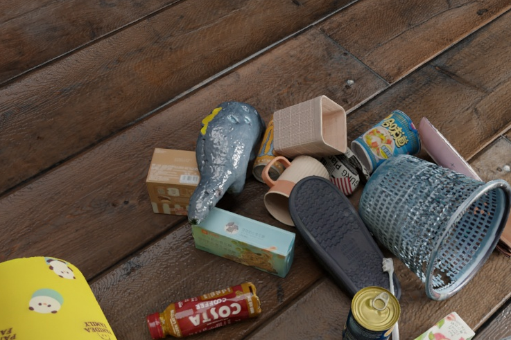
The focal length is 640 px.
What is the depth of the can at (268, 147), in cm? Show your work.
Edge pixels: (273, 119), (253, 175)
Physical size ≈ 11.5 cm
Apparent size = √((273 − 253)² + (175 − 119)²) = 59 px
Depth = focal length × physical size / apparent size = 640 × 11.5 / 59 = 124.7 cm
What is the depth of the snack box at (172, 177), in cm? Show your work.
Edge pixels: (172, 149), (172, 215)
Physical size ≈ 11.7 cm
Apparent size = 215 − 149 = 66 px
Depth = focal length × physical size / apparent size = 640 × 11.7 / 66 = 113.5 cm
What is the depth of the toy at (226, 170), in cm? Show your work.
Edge pixels: (240, 101), (196, 224)
Physical size ≈ 22.7 cm
Apparent size = √((240 − 196)² + (224 − 101)²) = 131 px
Depth = focal length × physical size / apparent size = 640 × 22.7 / 131 = 110.9 cm
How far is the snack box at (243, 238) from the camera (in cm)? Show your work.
Edge pixels: (192, 225), (293, 259)
Physical size ≈ 18.2 cm
Apparent size = √((293 − 192)² + (259 − 225)²) = 107 px
Depth = focal length × physical size / apparent size = 640 × 18.2 / 107 = 108.9 cm
